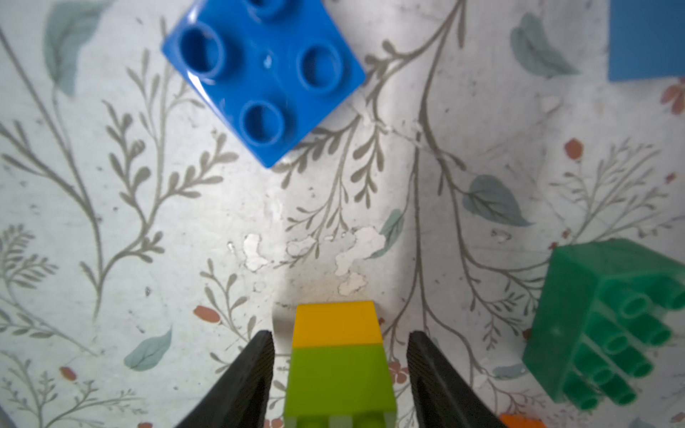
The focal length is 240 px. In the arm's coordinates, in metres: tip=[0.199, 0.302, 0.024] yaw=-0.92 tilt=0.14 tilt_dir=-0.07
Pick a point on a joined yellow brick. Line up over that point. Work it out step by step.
Joined yellow brick: pixel (337, 322)
Going straight down, the gripper lands at: (339, 324)
Error right in the picture ≈ -0.002 m
Error up in the picture ≈ 0.011 m
Picture right, in the arm's axes = (cos(yaw), sin(yaw)) = (cos(-0.92), sin(-0.92)) = (0.606, -0.796)
Picture up, in the arm's axes = (-sin(yaw), cos(yaw)) = (0.796, 0.606)
Move = error right × picture right + error up × picture up = -0.002 × (0.606, -0.796) + 0.011 × (0.796, 0.606) = (0.008, 0.008) m
New position = tip + move = (0.199, 0.302) + (0.008, 0.008) = (0.207, 0.310) m
Length of the move = √(0.008² + 0.008²) = 0.011 m
Lined up already (within 0.02 m)? 0.011 < 0.02, so yes
